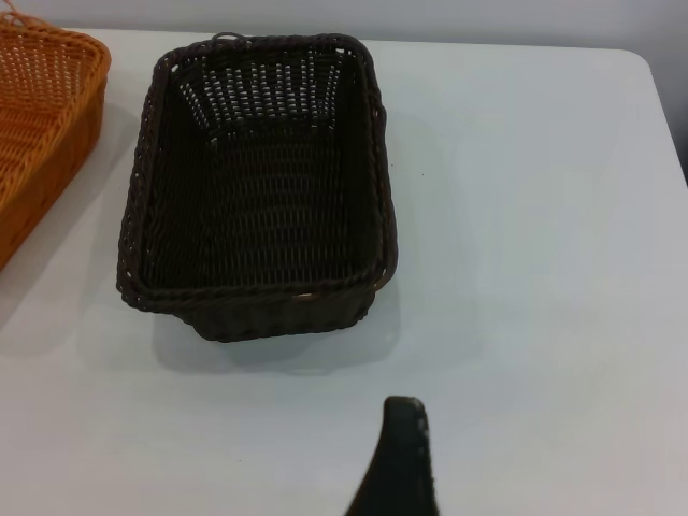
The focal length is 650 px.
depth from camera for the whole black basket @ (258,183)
Roughly 62.9 centimetres.
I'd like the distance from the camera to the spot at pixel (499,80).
It's about 72.1 centimetres away.
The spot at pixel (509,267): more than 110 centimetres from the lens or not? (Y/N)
N
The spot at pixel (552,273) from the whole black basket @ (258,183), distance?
28.3 centimetres or so.
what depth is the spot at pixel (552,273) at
57.7 centimetres, roughly.
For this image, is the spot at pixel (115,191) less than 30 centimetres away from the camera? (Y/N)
N
